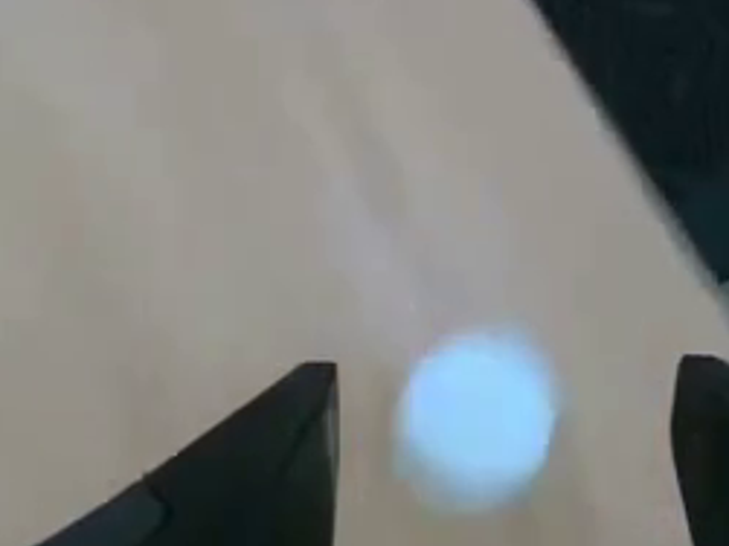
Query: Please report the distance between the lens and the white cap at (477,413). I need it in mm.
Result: about 162 mm
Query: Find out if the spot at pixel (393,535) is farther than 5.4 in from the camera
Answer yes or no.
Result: yes
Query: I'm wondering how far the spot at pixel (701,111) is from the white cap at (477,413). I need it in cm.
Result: about 108.9 cm
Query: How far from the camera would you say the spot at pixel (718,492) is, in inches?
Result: about 3.5 in
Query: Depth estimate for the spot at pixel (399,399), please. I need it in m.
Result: about 0.222 m
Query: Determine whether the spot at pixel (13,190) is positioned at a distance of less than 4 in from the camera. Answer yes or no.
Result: no
